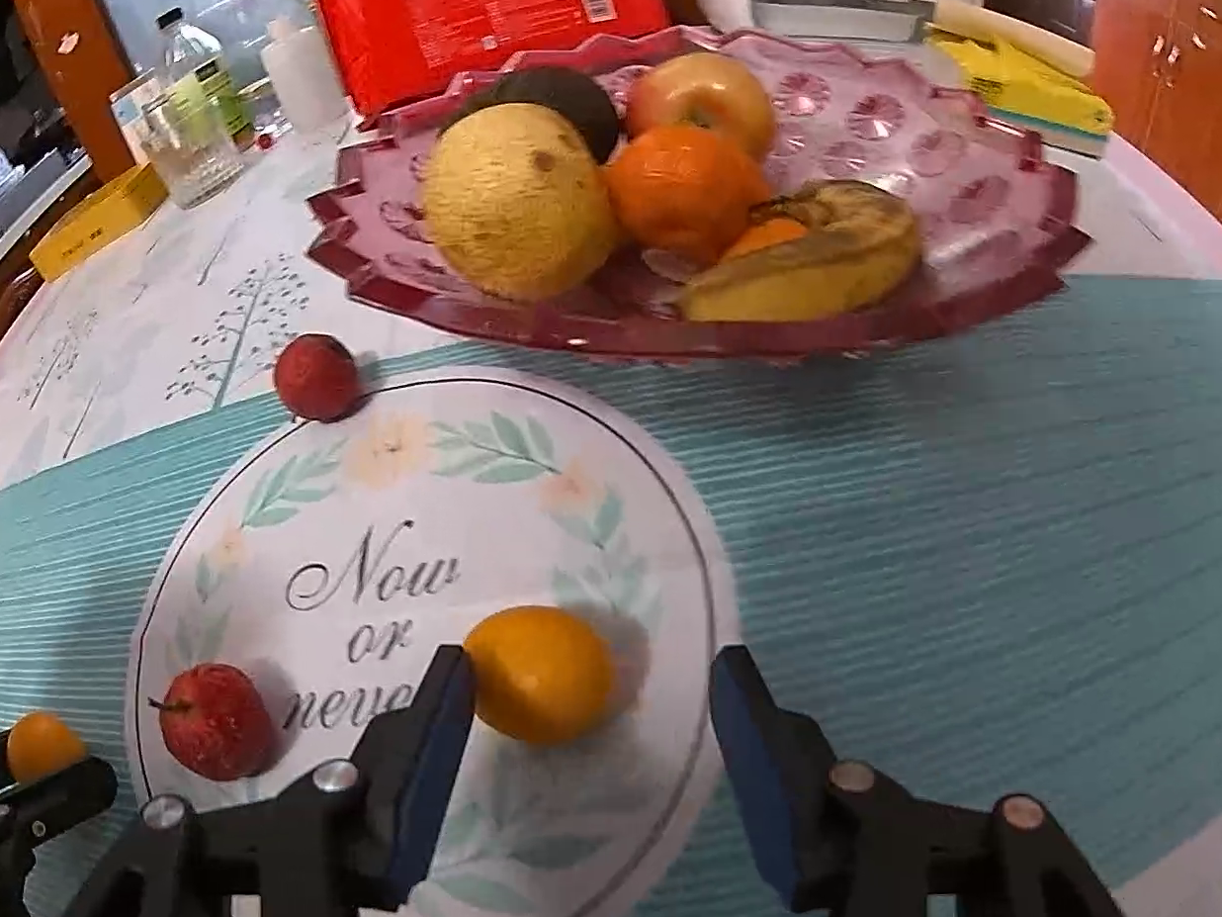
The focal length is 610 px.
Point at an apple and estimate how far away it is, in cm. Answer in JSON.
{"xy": [707, 91], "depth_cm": 20.0}
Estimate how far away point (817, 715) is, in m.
0.13
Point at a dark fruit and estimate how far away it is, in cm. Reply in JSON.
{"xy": [317, 372], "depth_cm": 19.3}
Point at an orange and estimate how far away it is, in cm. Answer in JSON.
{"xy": [542, 671], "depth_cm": 12.3}
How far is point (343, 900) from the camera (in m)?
0.06
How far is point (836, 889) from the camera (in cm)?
6.0
